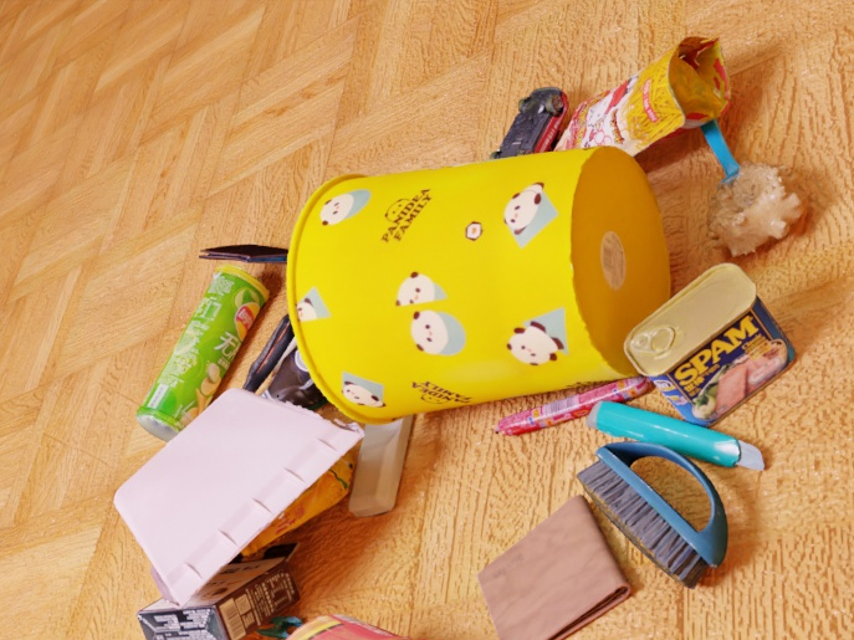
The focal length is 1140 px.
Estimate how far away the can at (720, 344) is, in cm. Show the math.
Edge pixels: (637, 372), (753, 282)
True size across the view ~ 11.0 cm
Size in the image = sqrt((753 - 637)**2 + (372 - 282)**2) = 147 px
Distance = focal length * true size / size in the image = 1140 * 11.0 / 147 = 85.3 cm
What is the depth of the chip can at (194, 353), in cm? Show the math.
Edge pixels: (249, 273), (156, 437)
True size across the view ~ 22.4 cm
Size in the image = sqrt((249 - 156)**2 + (437 - 273)**2) = 189 px
Distance = focal length * true size / size in the image = 1140 * 22.4 / 189 = 135.1 cm
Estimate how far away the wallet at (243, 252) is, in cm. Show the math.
Edge pixels: (200, 252), (288, 254)
True size across the view ~ 10.7 cm
Size in the image = sqrt((288 - 200)**2 + (254 - 252)**2) = 88 px
Distance = focal length * true size / size in the image = 1140 * 10.7 / 88 = 138.6 cm
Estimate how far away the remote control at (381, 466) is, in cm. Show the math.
Edge pixels: (390, 422), (368, 516)
True size across the view ~ 9.2 cm
Size in the image = sqrt((390 - 368)**2 + (516 - 422)**2) = 97 px
Distance = focal length * true size / size in the image = 1140 * 9.2 / 97 = 108.1 cm
